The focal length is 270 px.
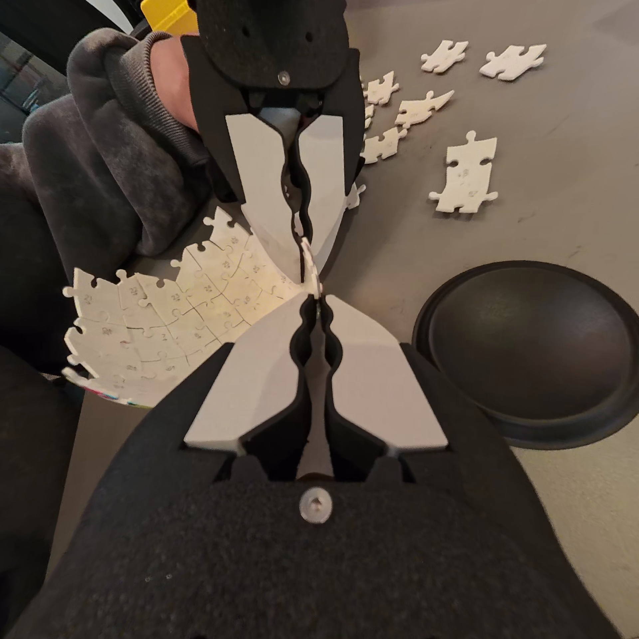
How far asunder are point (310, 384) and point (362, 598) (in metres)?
0.130

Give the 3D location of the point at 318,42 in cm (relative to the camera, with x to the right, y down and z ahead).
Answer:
(-0.1, -13.7, 13.3)

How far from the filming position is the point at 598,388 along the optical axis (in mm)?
102

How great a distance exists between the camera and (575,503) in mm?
103

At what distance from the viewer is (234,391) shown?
0.076 metres

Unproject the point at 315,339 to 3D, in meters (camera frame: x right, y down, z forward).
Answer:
(-0.003, 0.014, 0.180)

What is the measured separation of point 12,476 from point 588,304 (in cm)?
47.5

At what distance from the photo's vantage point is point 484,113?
0.186 metres

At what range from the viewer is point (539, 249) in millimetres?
141

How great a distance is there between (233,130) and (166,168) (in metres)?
0.133

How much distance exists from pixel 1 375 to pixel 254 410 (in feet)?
1.258

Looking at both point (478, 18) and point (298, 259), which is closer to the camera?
point (298, 259)

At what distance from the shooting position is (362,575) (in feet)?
0.135

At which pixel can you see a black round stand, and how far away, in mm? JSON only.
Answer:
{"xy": [532, 352], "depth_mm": 115}

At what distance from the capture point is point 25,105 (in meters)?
2.770

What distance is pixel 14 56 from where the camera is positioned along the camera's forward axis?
2775 millimetres

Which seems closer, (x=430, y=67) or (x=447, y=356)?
(x=447, y=356)
